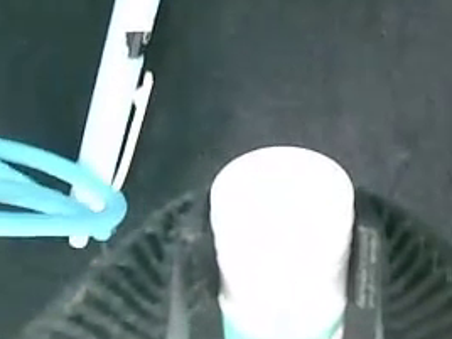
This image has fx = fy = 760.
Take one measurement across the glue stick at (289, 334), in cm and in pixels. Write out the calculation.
True span ≈ 2.1 cm
Endpoints: (223, 334), (343, 334)
Span in the image = 343 - 223 = 120 px
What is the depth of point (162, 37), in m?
0.215
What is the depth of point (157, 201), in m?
0.233
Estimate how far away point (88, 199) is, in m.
0.214
